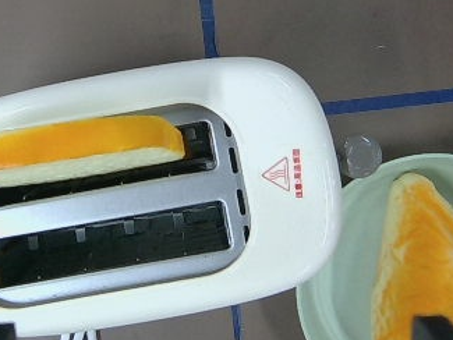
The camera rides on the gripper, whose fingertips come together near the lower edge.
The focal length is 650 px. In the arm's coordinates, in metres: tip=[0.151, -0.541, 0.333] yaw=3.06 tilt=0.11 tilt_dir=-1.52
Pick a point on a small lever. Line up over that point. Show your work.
Small lever: pixel (357, 156)
Spot straight below the gripper: (193, 210)
Gap right in the picture ≈ 0.088 m
Gap up in the picture ≈ 0.026 m
Picture right, in the arm's axes = (cos(yaw), sin(yaw)) = (cos(3.06), sin(3.06)) = (-0.997, 0.082)
Picture up, in the arm's axes = (-sin(yaw), cos(yaw)) = (-0.082, -0.997)
Move = gap right × picture right + gap up × picture up = 0.088 × (-0.997, 0.082) + 0.026 × (-0.082, -0.997) = (-0.090, -0.019) m
Goal = tip + move = (0.151, -0.541) + (-0.090, -0.019) = (0.061, -0.560) m
Length of the move = √((-0.090)² + (-0.019)²) = 0.092 m
Lined up before moving (within 0.02 m)? 0.092 ≥ 0.02, so no
